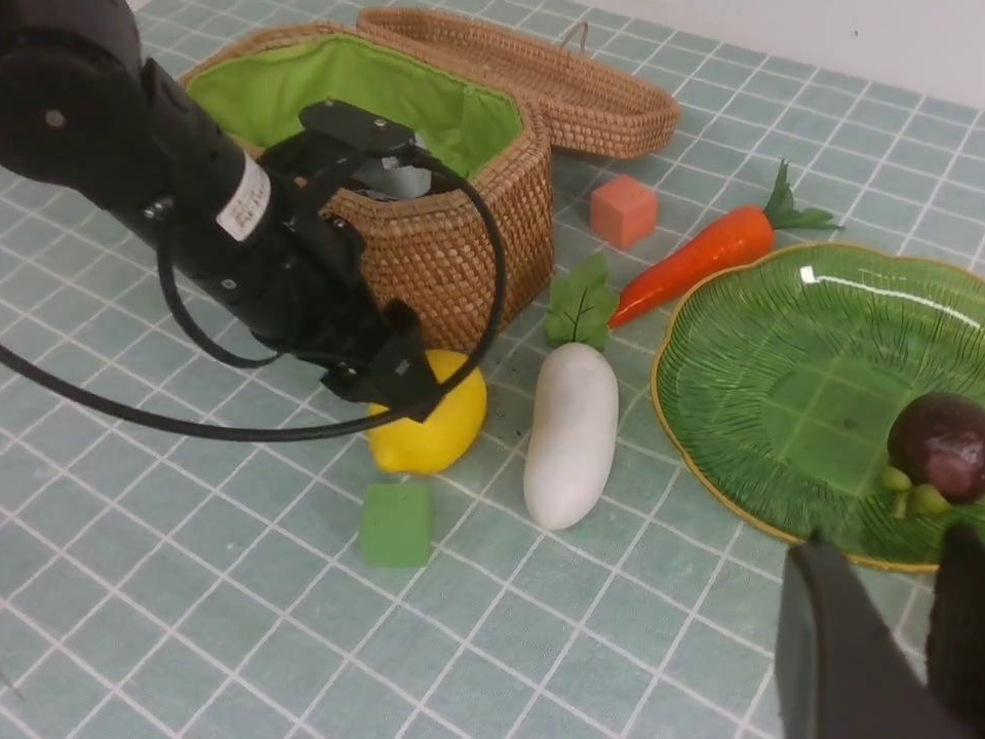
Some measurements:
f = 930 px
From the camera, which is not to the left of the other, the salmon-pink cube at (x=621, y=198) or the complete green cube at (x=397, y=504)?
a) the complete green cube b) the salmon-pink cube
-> b
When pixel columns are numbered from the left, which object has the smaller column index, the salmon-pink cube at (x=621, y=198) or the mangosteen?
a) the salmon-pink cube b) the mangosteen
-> a
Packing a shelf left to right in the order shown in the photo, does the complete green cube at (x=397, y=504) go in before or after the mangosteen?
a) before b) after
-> a
